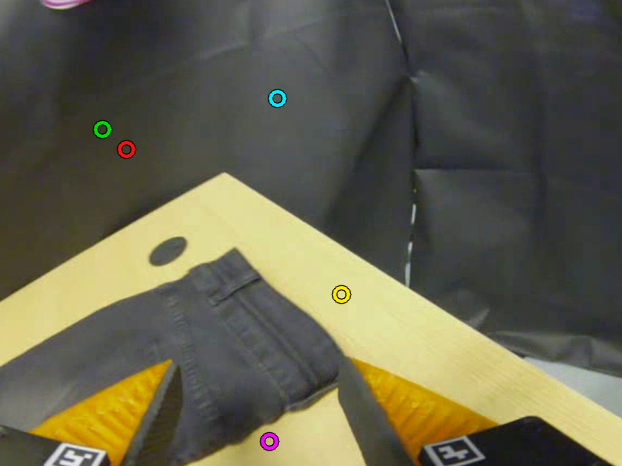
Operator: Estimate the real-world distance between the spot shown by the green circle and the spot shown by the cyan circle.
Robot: about 262 millimeters
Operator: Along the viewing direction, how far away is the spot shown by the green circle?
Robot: about 382 millimeters
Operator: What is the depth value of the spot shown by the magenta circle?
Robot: about 160 millimeters
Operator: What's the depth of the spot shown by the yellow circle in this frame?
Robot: about 235 millimeters
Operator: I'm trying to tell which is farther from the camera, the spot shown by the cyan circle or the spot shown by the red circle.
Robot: the spot shown by the cyan circle
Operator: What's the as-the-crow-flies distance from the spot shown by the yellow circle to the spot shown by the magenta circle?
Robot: about 119 millimeters
